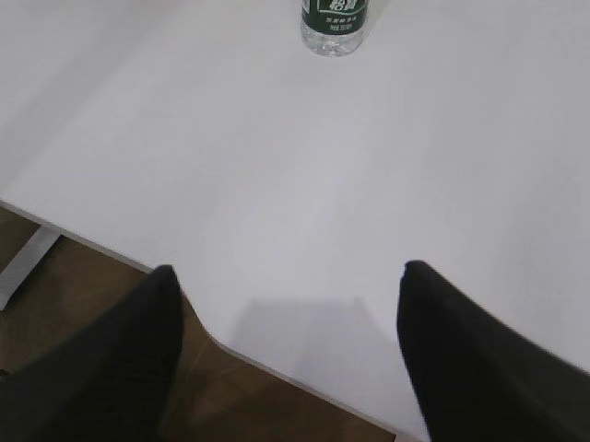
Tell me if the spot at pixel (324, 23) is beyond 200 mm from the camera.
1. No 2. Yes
2

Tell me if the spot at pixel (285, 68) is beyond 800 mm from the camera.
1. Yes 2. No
2

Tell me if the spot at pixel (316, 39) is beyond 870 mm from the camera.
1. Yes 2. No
2

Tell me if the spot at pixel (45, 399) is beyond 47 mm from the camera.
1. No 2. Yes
2

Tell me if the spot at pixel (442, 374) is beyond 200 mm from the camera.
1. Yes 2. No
2

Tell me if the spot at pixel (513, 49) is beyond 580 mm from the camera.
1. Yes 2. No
2

